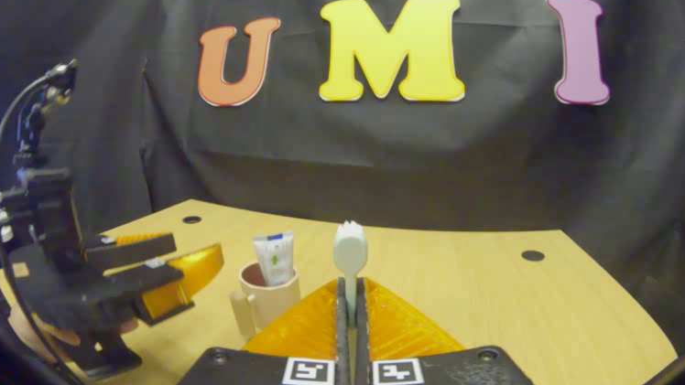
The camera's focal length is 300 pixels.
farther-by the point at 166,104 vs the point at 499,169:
23 centimeters
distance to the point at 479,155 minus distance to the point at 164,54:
-20 centimeters
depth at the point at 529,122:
55 centimeters
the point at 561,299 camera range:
37 centimeters
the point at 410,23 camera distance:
59 centimeters
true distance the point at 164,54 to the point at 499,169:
115 centimeters
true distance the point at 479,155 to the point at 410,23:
40 centimeters
